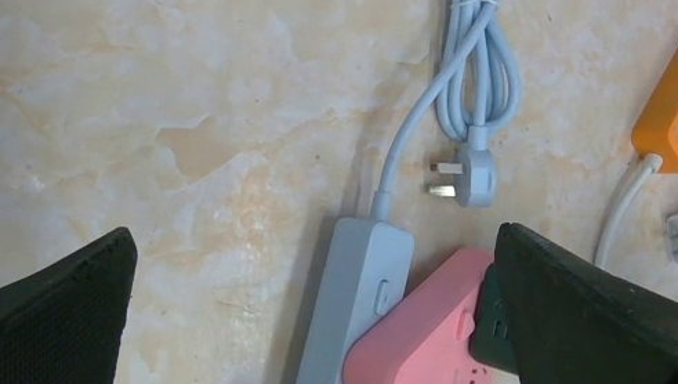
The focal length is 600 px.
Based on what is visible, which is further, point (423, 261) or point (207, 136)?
point (423, 261)

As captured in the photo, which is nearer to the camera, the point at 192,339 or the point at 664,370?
the point at 664,370

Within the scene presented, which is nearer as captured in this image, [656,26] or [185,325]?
[185,325]

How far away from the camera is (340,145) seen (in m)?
0.340

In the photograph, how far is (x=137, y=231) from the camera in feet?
0.927

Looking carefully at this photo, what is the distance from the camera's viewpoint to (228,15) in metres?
0.302

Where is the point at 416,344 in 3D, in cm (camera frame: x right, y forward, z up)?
(3.7, 29.8, -7.4)

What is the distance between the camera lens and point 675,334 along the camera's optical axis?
0.278ft

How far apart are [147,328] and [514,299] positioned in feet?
0.668

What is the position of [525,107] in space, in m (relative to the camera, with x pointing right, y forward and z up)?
(0.130, 0.420, 0.060)

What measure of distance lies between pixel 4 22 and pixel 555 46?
1.169ft

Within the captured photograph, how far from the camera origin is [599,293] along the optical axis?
0.338 feet

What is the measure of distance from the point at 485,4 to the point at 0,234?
0.953 feet

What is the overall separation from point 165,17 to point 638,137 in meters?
0.381

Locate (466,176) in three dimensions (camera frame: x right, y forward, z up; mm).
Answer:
(75, 358, 10)

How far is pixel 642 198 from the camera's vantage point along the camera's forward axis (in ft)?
1.626

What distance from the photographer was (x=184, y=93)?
11.48 inches

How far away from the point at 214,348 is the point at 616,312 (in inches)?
9.61

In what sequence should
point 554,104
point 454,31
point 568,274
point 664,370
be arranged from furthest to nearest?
point 554,104 → point 454,31 → point 568,274 → point 664,370

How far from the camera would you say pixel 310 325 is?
33.5 centimetres

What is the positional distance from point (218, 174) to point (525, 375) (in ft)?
0.672

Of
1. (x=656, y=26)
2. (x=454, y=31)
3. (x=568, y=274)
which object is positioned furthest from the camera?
(x=656, y=26)

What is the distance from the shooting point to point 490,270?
34.2 centimetres
